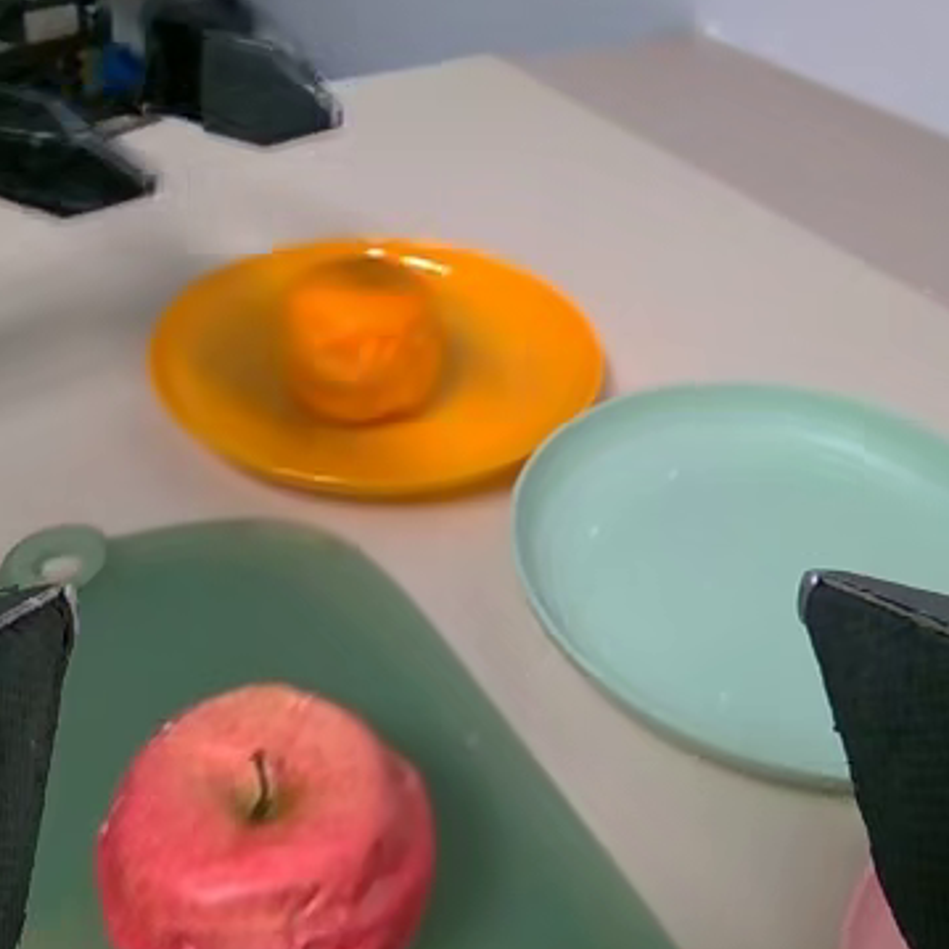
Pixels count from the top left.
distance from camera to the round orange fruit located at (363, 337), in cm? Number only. 41.2
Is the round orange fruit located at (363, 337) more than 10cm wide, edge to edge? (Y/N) N
